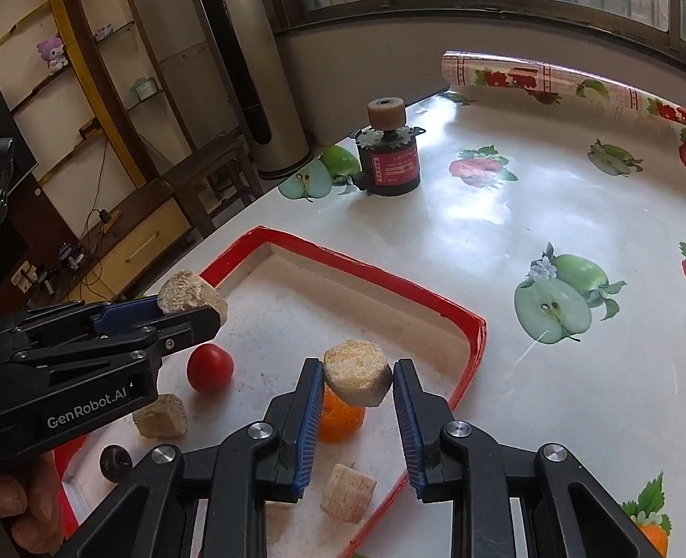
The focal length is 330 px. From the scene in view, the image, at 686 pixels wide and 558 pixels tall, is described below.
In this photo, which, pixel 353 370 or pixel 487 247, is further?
pixel 487 247

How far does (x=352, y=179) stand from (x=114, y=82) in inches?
74.67

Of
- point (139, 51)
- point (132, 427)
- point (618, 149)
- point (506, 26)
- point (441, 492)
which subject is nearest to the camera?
point (441, 492)

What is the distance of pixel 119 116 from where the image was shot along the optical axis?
1339 mm

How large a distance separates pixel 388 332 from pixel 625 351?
0.560 feet

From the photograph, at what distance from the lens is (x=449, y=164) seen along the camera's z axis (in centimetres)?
33.2

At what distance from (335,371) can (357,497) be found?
71 mm

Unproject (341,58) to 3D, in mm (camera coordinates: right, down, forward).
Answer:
(-20, -1177, 1456)

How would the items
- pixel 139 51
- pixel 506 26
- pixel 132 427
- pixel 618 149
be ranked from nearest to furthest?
pixel 132 427 → pixel 618 149 → pixel 506 26 → pixel 139 51

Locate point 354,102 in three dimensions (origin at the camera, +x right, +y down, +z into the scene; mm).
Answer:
(57, -993, 1646)

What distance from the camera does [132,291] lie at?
151.8cm

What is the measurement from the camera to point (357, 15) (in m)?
1.218

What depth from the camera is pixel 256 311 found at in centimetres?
24.9

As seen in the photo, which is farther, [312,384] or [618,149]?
[618,149]

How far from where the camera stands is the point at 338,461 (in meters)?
0.163

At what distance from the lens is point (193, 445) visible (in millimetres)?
181

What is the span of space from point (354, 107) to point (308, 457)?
1903 mm

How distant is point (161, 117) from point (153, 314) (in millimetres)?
1933

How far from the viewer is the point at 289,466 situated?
70 mm

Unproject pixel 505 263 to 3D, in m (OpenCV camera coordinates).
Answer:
(0.124, -0.012, 0.228)

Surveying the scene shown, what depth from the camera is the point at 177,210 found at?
1.563 meters

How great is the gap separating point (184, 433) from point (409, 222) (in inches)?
9.78
